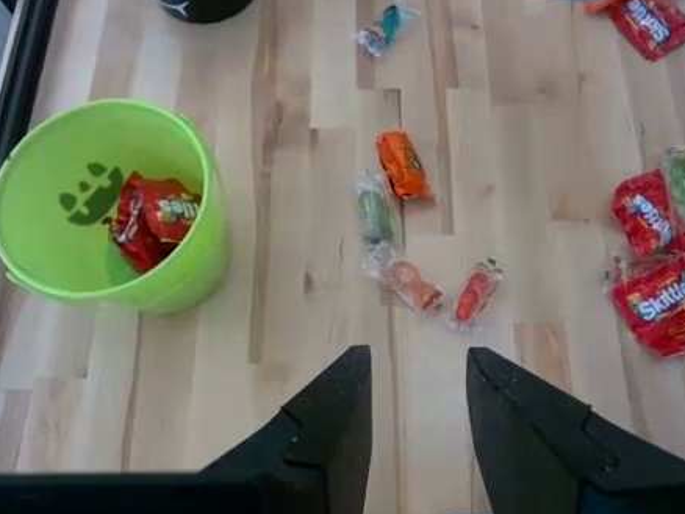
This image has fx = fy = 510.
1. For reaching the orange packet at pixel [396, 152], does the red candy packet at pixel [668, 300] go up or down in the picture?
up
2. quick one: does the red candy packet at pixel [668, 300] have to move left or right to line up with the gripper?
left
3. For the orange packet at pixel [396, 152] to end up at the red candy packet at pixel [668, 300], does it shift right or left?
right
